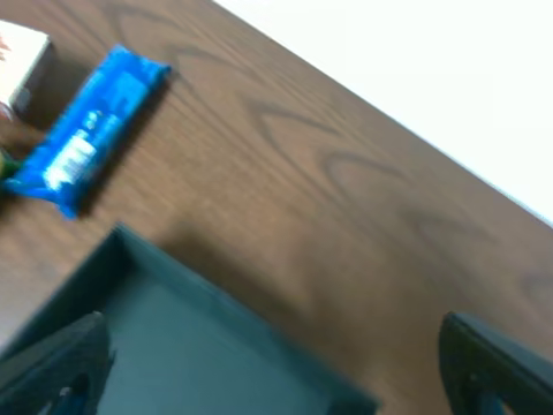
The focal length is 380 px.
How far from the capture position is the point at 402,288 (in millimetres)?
348

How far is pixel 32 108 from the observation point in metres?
0.334

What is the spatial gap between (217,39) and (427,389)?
0.411 metres

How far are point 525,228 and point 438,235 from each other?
0.114 metres

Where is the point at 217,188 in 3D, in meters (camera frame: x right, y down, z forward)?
(-0.055, -0.018, 0.346)

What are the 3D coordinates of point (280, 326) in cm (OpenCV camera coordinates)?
(0.3, 9.8, 30.7)

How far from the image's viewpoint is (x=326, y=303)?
0.325m

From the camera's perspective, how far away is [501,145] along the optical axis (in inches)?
16.22

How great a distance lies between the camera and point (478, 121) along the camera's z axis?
0.406 m

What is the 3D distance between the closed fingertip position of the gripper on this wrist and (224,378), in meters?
0.210

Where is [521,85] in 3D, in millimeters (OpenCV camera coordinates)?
(236, -117, 362)

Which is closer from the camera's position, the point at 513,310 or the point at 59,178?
the point at 59,178

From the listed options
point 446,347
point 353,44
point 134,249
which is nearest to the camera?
point 446,347

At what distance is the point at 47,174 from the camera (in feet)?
0.915

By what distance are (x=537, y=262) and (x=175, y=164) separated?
386 mm

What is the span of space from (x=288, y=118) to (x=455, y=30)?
180 mm

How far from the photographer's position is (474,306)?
358 millimetres

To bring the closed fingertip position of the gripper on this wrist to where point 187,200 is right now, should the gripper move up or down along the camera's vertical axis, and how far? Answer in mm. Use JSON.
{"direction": "up", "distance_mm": 41}

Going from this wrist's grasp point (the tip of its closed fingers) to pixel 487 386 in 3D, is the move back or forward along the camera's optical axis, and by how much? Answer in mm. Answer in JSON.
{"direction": "back", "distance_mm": 25}

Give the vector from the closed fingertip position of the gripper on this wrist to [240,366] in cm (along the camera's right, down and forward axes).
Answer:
(-2.6, 8.7, 19.0)

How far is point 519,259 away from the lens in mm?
393

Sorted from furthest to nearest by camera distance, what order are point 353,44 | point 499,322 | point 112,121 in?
1. point 353,44
2. point 499,322
3. point 112,121

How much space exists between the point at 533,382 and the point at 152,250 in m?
0.218

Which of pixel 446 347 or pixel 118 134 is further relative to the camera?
pixel 118 134

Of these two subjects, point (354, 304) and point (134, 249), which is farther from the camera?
point (354, 304)

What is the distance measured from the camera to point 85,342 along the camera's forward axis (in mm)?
87

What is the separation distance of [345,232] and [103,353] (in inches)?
11.24
